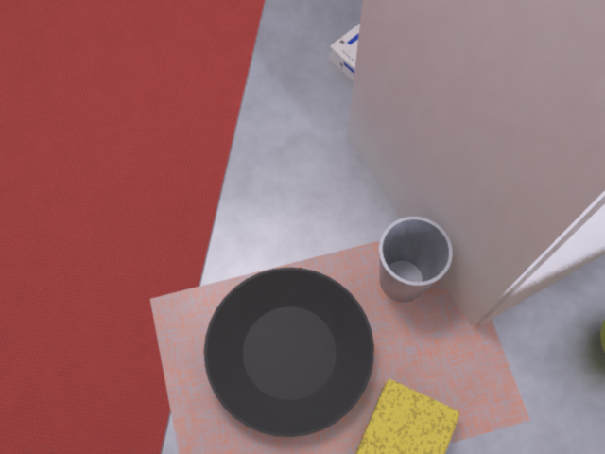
### What's the distance from my viewpoint to the spot at pixel (x=349, y=341), in cm?
About 66.0 cm.

### Work out how far the cup at (x=412, y=257) is from the camera's viewpoint. Report lengths in cm.
About 68.7 cm.

### Estimate the distance between the camera and the plate at (x=288, y=352). Report lengths in cm.
About 66.3 cm.

### So how far away from us is the spot at pixel (x=211, y=148) in this picture, in cm?
About 163.7 cm.

### distance camera the spot at pixel (x=370, y=173)
Report lengths in cm.
About 74.2 cm.

### How far do you reckon the spot at pixel (x=309, y=383) is from the plate at (x=288, y=352), in cm?
About 3.7 cm.

